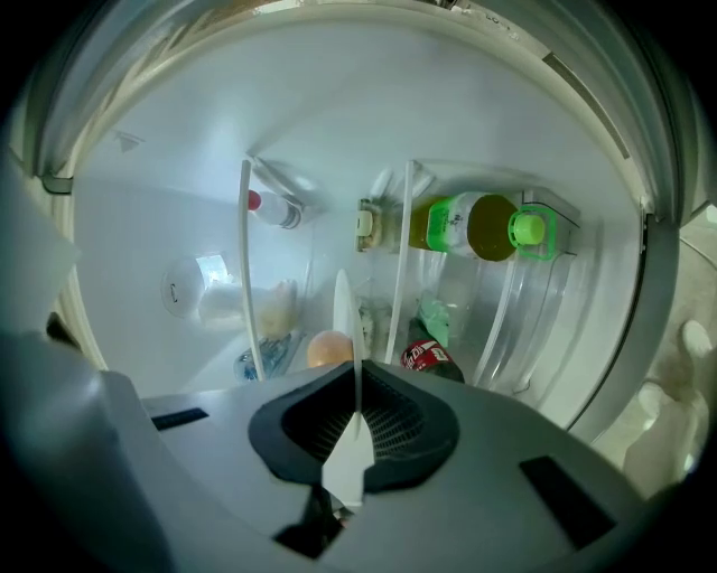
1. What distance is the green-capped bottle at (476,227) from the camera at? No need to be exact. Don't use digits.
one hundred seventy-five millimetres
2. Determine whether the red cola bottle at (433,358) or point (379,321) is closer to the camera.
the red cola bottle at (433,358)
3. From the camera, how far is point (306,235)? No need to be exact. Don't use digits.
four hundred sixty-two millimetres
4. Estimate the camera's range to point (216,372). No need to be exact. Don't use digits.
three hundred three millimetres
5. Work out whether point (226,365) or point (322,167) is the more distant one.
point (226,365)
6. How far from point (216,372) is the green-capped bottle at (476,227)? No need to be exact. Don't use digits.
five hundred sixty-six millimetres
